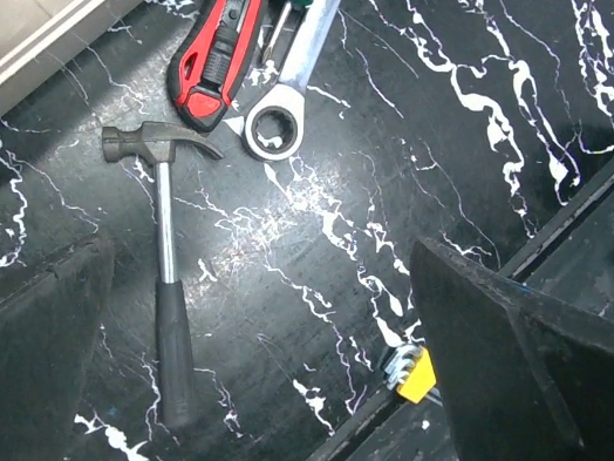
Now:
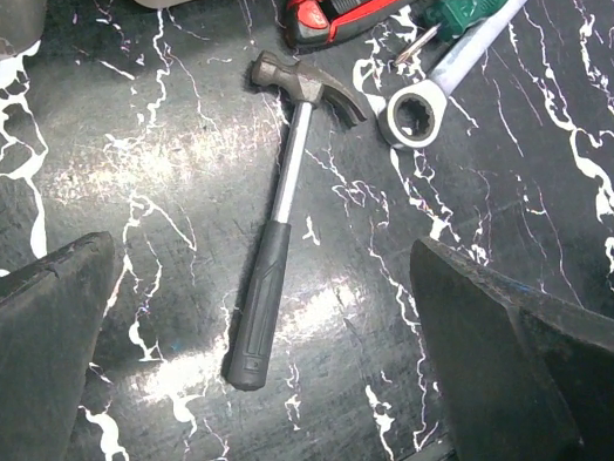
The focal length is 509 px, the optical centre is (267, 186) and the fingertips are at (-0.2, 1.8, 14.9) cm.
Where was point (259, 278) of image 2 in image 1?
[165, 337]
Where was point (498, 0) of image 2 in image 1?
out of view
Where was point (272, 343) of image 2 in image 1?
[196, 379]
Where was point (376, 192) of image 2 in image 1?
[260, 212]
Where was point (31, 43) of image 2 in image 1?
out of view
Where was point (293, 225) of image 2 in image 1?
[184, 279]
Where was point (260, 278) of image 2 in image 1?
[166, 337]
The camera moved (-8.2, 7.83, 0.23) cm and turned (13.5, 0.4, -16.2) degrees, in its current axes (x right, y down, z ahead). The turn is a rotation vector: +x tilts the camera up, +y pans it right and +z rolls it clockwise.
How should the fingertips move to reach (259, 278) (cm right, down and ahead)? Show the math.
Match in image 1: (165, 337)
Lens distortion: small
Without the rotation = (165, 337) rotated by (-13.5, -0.4, 16.2) degrees = (91, 438)
Disparity in x = 91 - 259 = -168 px
Pixels from centre = 91 - 267 = -176 px
Depth = (focal length * move right - pixels from centre * move ahead) / disparity = (509 * (-8.2) - (-176) * 0.23) / (-168) = (-4173.8 - (-40.48)) / (-168) = -4133.32 / (-168) = 24.6 cm
Right of the camera = (x - centre x) * depth / focal length = (259 - 267) * 24.6 / 509 = -0.4 cm
Down from the camera = (y - centre y) * depth / focal length = (278 - 186) * 24.6 / 509 = 4.4 cm
From the fingertips = (right, down, depth) - fingertips = (-0.4, 4.4, 24.6) - (-0.2, 1.8, 14.9) = (-0.2, 2.6, 9.7) cm
Would the fingertips close on that exact spot? no
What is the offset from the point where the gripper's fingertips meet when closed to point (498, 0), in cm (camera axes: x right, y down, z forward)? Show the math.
Match in image 1: out of view, so can't triangulate
Depth by eye ≈ 30.4 cm
Right of the camera ≈ 14.0 cm
Down from the camera ≈ -11.3 cm
From the fingertips = (right, down, depth) - fingertips = (14.0, -11.3, 30.4) - (-0.2, 1.8, 14.9) = (14.2, -13.1, 15.5) cm
Would the fingertips close on that exact spot? no
